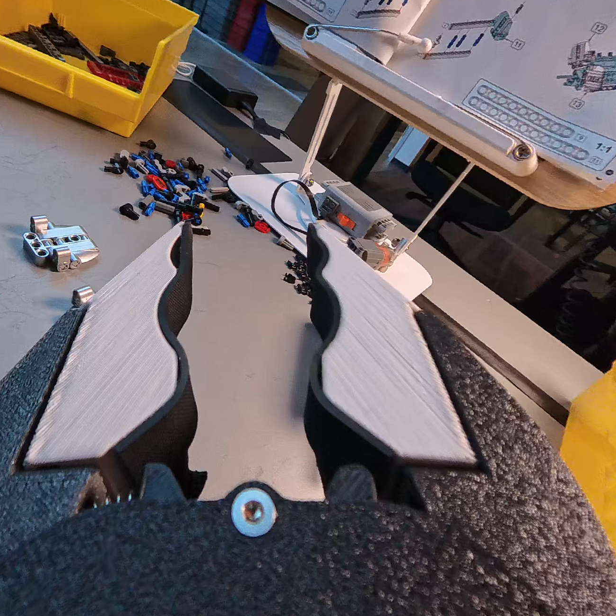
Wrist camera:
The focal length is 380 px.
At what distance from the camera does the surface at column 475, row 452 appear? 7.1 cm
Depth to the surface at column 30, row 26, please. 40.2 cm
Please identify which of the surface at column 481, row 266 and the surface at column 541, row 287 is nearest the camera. the surface at column 541, row 287
